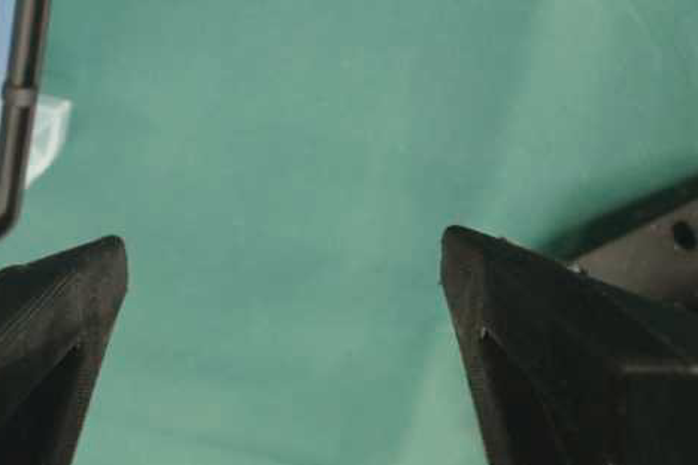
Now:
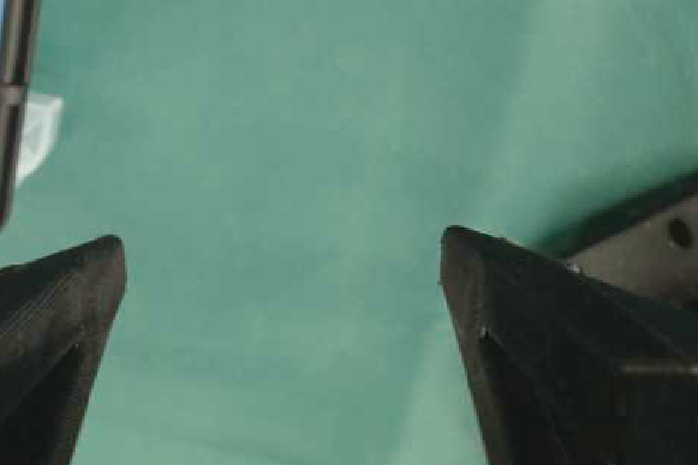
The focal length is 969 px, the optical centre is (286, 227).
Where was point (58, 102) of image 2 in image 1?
[67, 104]
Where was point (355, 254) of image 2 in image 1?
[360, 255]
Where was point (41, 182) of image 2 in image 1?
[49, 183]
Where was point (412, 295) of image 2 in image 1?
[416, 297]
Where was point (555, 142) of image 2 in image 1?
[559, 144]
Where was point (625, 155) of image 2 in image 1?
[629, 158]
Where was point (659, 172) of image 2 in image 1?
[663, 174]
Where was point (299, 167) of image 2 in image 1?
[303, 169]
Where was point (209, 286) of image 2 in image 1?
[214, 287]
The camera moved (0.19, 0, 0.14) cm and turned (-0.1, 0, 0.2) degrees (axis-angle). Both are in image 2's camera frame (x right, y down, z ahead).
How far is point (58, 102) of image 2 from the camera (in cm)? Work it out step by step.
Same point in image 1: (67, 104)
Lens distortion: small
Corrected for the turn = (67, 104) rotated by (0.1, 0, -0.2) degrees = (67, 103)
Disparity in x = 67 − 58 = 9 px, too small to triangulate
Depth by eye ≈ 36.5 cm
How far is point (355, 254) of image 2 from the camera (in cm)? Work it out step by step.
Same point in image 1: (360, 255)
Lens distortion: small
Corrected for the turn = (360, 255) rotated by (0.1, 0, -0.2) degrees = (360, 253)
Disparity in x = 360 − 355 = 5 px, too small to triangulate
Depth by eye ≈ 38.4 cm
